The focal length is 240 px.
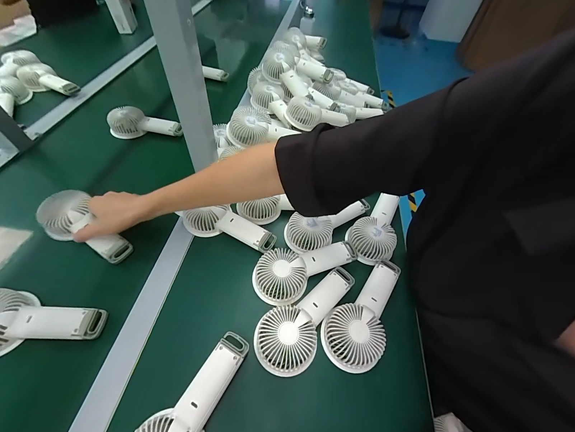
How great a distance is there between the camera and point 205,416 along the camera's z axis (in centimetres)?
27.9

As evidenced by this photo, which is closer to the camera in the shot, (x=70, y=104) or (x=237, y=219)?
(x=237, y=219)

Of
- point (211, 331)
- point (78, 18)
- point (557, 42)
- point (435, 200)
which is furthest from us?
point (78, 18)

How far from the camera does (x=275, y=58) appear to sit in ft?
2.00

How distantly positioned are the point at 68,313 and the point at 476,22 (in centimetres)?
301.8

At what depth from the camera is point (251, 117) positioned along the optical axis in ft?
1.69

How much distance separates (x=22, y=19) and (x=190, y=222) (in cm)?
243.0

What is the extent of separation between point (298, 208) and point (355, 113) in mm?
458

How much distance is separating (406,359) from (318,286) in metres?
0.16

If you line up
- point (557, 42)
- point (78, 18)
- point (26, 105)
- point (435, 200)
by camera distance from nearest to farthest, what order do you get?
point (557, 42), point (435, 200), point (26, 105), point (78, 18)

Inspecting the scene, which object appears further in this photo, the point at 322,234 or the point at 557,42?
the point at 322,234

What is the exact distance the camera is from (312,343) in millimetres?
332

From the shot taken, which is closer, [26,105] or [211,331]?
[211,331]

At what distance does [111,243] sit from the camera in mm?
407

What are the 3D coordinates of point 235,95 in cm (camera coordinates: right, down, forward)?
(-18.3, -42.2, 85.6)

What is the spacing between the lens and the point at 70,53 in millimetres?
1052

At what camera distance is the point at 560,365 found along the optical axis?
0.17 m

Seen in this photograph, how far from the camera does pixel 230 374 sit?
0.31 m

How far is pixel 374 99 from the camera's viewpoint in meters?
0.73

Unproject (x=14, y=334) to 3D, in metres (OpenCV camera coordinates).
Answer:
(-0.356, 0.154, 0.318)

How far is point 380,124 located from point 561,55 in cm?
12.6

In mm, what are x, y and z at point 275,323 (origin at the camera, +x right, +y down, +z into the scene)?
(-17, 148, 336)

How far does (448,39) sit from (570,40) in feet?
8.68
